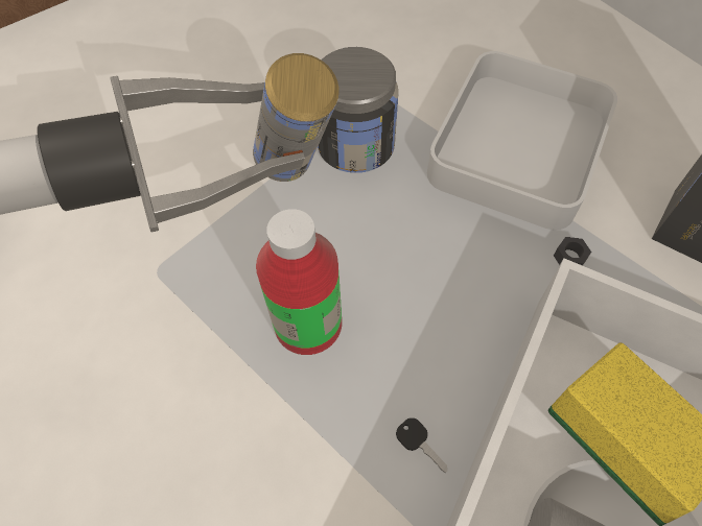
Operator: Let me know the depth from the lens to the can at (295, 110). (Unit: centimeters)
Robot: About 41.9 centimeters from the camera.
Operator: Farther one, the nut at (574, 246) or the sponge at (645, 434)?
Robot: The nut is the farther one.
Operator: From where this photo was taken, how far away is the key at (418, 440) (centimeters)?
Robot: The depth is 44.6 centimeters.
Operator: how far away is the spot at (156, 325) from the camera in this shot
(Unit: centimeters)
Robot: Maybe 50.2 centimeters.
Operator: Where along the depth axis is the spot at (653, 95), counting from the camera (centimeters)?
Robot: Roughly 62.9 centimeters.
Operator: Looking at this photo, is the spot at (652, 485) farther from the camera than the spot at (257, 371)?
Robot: no
